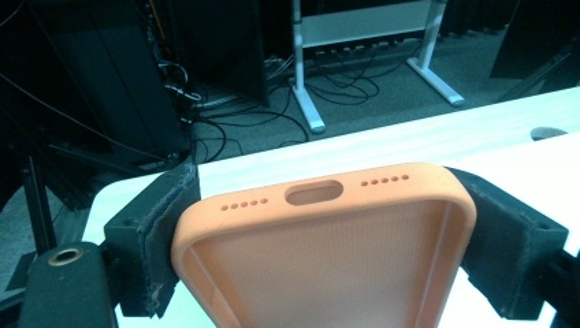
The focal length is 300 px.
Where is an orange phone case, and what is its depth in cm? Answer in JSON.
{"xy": [328, 250], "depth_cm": 7.5}
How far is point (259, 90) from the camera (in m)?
1.340
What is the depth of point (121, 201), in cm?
33.5
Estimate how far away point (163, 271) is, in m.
0.070
